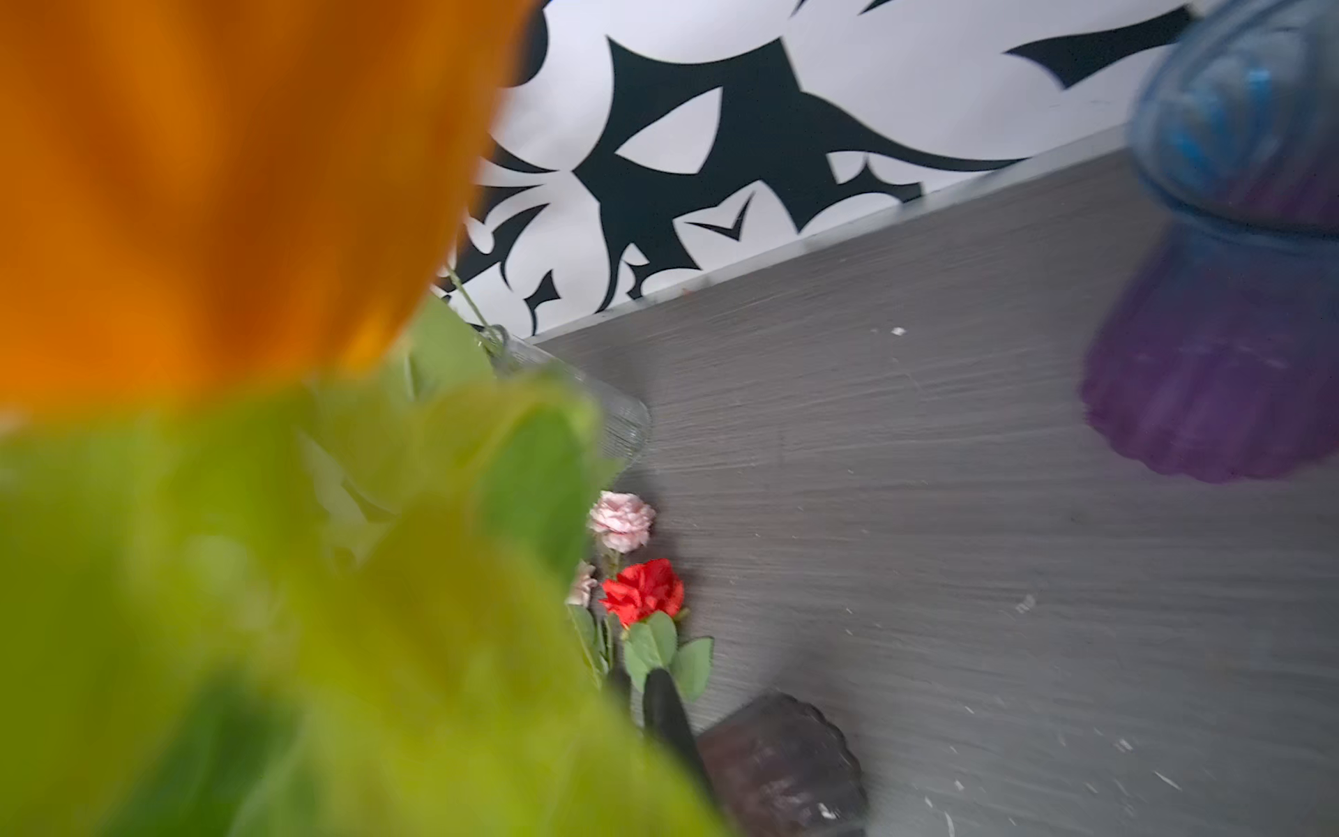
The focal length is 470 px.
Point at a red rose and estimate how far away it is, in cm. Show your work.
Position in the image: (644, 591)
Edges: (602, 602), (682, 583)
Apparent span = sqrt((682 - 602)**2 + (602 - 583)**2) = 82 px
True span ~ 7.5 cm
Depth = focal length * true span / apparent span = 470 * 7.5 / 82 = 43.0 cm
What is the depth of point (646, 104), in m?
0.421
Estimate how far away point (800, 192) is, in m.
0.471
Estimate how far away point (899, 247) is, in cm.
42.9
